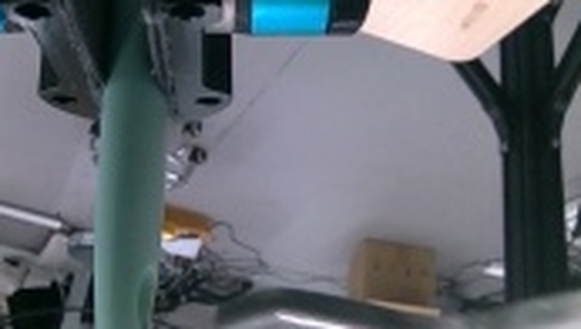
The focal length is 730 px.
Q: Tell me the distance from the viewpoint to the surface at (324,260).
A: Approx. 3.29 metres
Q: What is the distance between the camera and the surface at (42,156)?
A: Approx. 2.64 metres
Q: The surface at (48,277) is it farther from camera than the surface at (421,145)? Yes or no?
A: Yes
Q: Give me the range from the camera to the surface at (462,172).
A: Approx. 2.36 metres
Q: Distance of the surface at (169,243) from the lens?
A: Approx. 3.00 metres
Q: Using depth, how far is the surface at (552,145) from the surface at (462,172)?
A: Approx. 1.01 metres
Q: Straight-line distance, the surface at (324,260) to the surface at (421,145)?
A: Approx. 1.20 metres
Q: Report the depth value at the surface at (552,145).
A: Approx. 1.36 metres
